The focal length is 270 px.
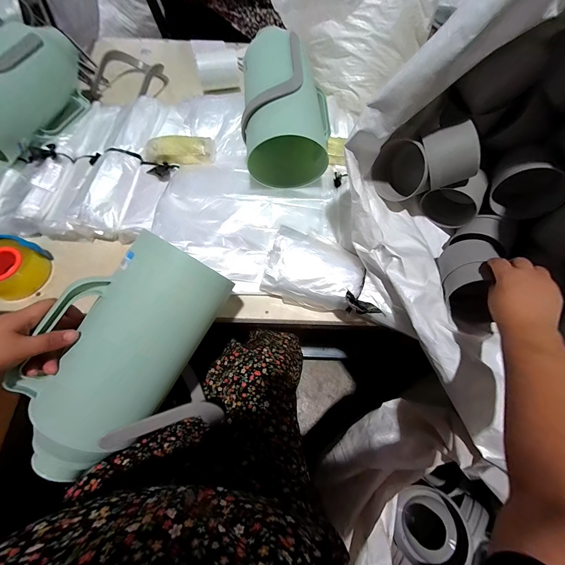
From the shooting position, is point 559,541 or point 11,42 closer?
point 559,541

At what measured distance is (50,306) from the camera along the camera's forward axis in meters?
0.33

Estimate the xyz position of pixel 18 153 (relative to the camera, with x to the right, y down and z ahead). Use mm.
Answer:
(-570, -279, 579)

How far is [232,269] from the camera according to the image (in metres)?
0.54

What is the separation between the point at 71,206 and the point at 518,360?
31.81 inches

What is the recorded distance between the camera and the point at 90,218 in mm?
542

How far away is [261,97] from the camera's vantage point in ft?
1.62

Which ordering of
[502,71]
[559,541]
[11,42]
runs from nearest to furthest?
[559,541], [502,71], [11,42]

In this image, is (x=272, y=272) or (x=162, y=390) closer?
(x=162, y=390)

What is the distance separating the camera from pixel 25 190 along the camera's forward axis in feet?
1.78

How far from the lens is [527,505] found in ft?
0.80

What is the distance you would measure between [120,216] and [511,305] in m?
0.70

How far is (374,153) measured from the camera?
0.48 m

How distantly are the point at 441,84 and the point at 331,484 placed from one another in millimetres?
717

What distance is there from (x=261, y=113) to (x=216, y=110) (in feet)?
0.78

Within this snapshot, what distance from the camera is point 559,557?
0.20m

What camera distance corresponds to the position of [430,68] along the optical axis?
336 mm

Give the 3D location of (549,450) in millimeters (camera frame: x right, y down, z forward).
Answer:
(253, 159, 254)

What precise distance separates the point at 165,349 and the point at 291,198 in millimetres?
388

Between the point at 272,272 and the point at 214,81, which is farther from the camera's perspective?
the point at 214,81

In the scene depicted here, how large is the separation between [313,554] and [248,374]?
28.0 cm

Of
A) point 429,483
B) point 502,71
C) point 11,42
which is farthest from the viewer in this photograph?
point 429,483

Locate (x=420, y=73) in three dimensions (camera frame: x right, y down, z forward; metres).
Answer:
(0.176, -0.267, 0.343)
